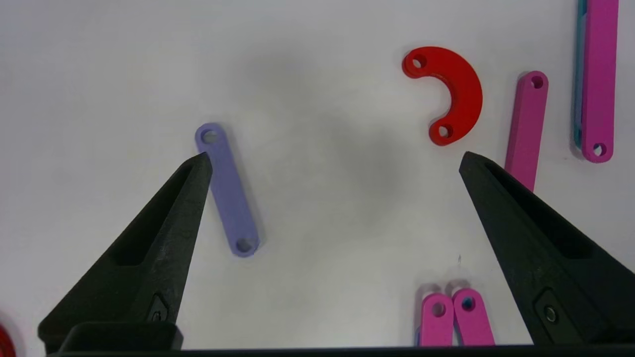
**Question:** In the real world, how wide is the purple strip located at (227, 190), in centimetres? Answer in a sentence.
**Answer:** The breadth of the purple strip located at (227, 190) is about 1.9 centimetres.

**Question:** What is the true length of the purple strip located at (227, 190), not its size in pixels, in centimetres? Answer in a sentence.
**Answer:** Taking its longest dimension, the purple strip located at (227, 190) measures about 8.8 centimetres.

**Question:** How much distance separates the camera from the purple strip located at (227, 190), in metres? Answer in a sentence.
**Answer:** In this image, the depth of the purple strip located at (227, 190) is roughly 0.201 metres.

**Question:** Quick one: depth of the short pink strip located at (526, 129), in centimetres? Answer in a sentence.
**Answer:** The camera is separated from the short pink strip located at (526, 129) by 21.8 centimetres.

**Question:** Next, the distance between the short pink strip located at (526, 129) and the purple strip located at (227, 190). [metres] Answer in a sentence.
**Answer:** The purple strip located at (227, 190) lies at a distance from the short pink strip located at (526, 129) of about 0.205 metres.

